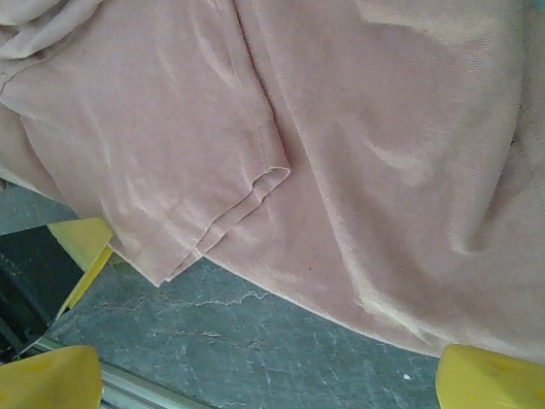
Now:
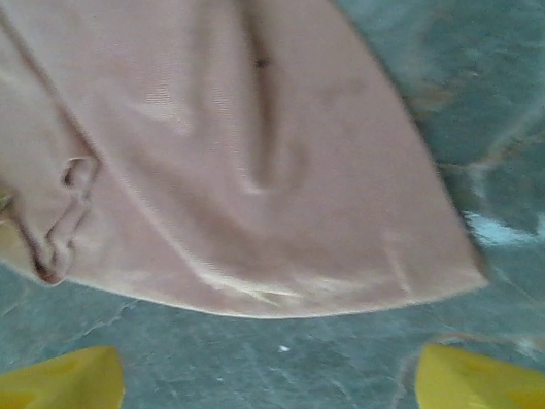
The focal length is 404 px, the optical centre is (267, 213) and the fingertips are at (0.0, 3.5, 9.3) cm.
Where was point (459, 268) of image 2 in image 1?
out of view
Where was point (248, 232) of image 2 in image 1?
[429, 277]
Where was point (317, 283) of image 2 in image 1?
[484, 341]
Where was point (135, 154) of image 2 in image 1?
[350, 185]
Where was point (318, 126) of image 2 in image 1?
[544, 213]
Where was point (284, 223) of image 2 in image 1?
[467, 279]
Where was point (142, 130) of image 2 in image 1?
[368, 168]
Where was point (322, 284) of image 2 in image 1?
[489, 343]
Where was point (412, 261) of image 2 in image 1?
out of view
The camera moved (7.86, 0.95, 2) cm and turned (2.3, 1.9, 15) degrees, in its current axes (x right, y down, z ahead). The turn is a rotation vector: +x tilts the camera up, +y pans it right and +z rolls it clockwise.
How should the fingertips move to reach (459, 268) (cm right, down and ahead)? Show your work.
In image 1: out of view, so can't triangulate
Depth ≈ 13.0 cm
Right of the camera = (x - centre x) · depth / focal length = (459 - 267) · 13.0 / 404 = 6.2 cm
Down from the camera = (y - centre y) · depth / focal length = (268 - 213) · 13.0 / 404 = 1.8 cm
From the fingertips = (right, down, depth) - fingertips = (6.2, 1.8, 13.0) - (0.0, 3.5, 9.3) = (6.2, -1.7, 3.7) cm
If I closed now, would that point be between the fingertips? no
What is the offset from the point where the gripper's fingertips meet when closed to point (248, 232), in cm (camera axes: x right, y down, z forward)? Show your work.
In image 1: (429, 277)
Lens distortion: small
Corrected for the turn = (429, 277) rotated by (-2.3, -1.9, -15) degrees = (428, 250)
Shift in x = 428 - 248 = 180 px
Pixels from centre = 428 - 267 = 161 px
Depth = (focal length · move right - pixels from centre · move ahead) / shift = (404 · 7.86 - 161 · 2) / 180 = (3175.44 - 322) / 180 = 2853.44 / 180 = 15.9 cm
Right of the camera = (x - centre x) · depth / focal length = (248 - 267) · 15.9 / 404 = -0.7 cm
Down from the camera = (y - centre y) · depth / focal length = (232 - 213) · 15.9 / 404 = 0.7 cm
From the fingertips = (right, down, depth) - fingertips = (-0.7, 0.7, 15.9) - (0.0, 3.5, 9.3) = (-0.7, -2.8, 6.6) cm
If I closed now, would that point be between the fingertips? no
